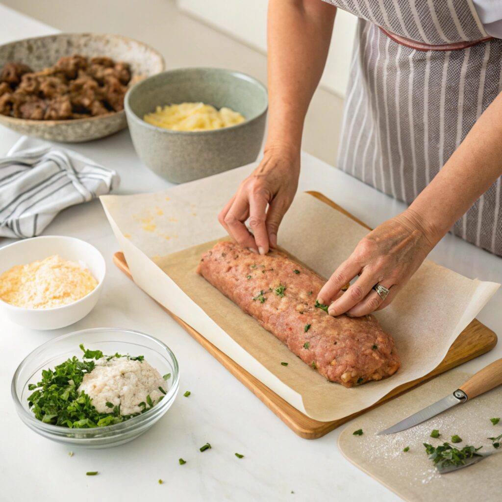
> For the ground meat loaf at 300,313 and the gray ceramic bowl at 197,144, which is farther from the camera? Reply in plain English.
Comparing the ground meat loaf at 300,313 with the gray ceramic bowl at 197,144, the object at greater depth is the gray ceramic bowl.
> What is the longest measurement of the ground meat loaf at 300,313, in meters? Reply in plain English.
Measured along its longest side, the ground meat loaf at 300,313 is about 0.256 meters.
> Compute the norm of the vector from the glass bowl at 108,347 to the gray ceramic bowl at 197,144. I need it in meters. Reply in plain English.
The distance from the glass bowl at 108,347 to the gray ceramic bowl at 197,144 is 0.411 meters.
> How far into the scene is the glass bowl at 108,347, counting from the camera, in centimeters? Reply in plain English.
In camera coordinates, the glass bowl at 108,347 has a depth of 108.1 centimeters.
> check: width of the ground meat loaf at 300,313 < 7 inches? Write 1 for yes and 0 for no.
1
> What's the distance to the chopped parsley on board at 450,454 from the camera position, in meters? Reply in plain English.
The camera sees the chopped parsley on board at 450,454 at a depth of 0.959 meters.
